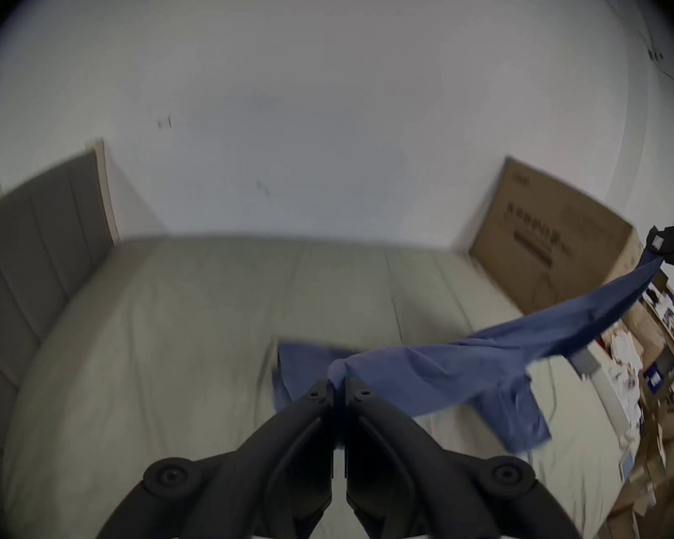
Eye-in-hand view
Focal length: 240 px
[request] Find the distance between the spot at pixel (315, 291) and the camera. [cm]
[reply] Approximately 58.1 cm.
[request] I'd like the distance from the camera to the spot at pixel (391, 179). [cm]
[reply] Approximately 76.4 cm.
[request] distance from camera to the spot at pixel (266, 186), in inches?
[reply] Approximately 27.8 in.
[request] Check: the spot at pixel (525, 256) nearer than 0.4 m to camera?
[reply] Nope.
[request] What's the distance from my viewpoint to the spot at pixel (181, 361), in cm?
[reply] Approximately 34.6 cm.
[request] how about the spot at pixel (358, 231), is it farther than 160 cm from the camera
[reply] Nope.
